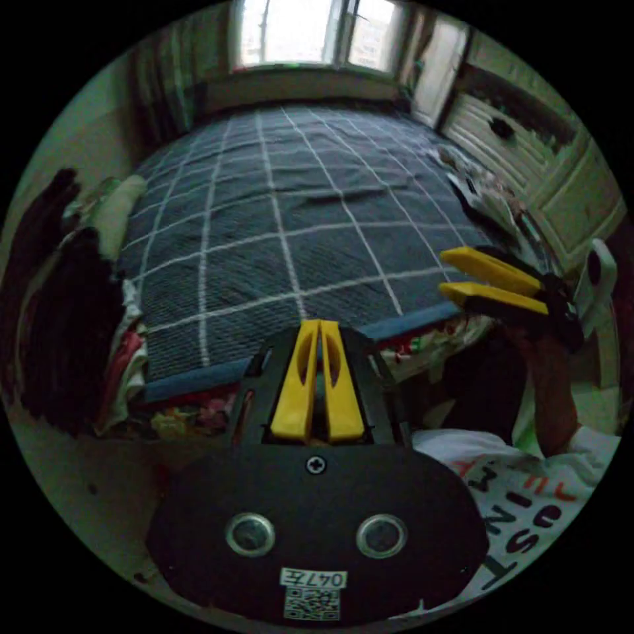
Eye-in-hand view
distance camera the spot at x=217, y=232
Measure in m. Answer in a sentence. The camera is separated from the spot at x=217, y=232 by 0.42 m.
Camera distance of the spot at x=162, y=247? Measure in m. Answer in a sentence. In camera coordinates, the spot at x=162, y=247 has a depth of 0.40 m.
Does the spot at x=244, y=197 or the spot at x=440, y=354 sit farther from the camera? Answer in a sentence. Checking the spot at x=244, y=197 against the spot at x=440, y=354, the farther from the camera turns out to be the spot at x=244, y=197.
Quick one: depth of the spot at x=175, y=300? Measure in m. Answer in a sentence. The camera is separated from the spot at x=175, y=300 by 0.35 m.
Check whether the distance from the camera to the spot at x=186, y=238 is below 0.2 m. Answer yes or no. No
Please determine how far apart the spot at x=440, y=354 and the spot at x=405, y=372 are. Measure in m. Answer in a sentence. Between the spot at x=440, y=354 and the spot at x=405, y=372, the distance is 0.11 m.
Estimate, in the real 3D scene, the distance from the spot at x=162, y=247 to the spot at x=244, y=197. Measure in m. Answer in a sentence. The distance from the spot at x=162, y=247 to the spot at x=244, y=197 is 0.29 m.
